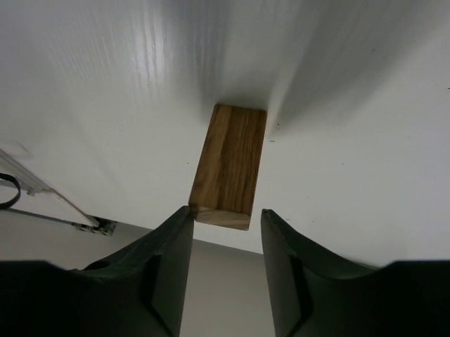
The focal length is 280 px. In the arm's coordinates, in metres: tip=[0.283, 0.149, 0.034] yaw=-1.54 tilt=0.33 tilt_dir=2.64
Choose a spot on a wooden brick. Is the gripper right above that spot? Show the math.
Wooden brick: pixel (228, 166)
Spot straight below the gripper: (224, 212)
Offset right in the picture ≈ -0.001 m
Offset up in the picture ≈ 0.024 m
Picture right, in the arm's axes = (cos(yaw), sin(yaw)) = (cos(-1.54), sin(-1.54)) = (0.031, -1.000)
Picture up, in the arm's axes = (-sin(yaw), cos(yaw)) = (1.000, 0.031)
Move = offset right × picture right + offset up × picture up = -0.001 × (0.031, -1.000) + 0.024 × (1.000, 0.031) = (0.024, 0.002) m
Goal = tip + move = (0.283, 0.149) + (0.024, 0.002) = (0.307, 0.151) m
Length of the move = √(0.024² + 0.002²) = 0.024 m
Lined up (within 0.02 m)? 0.024 ≥ 0.02, so no
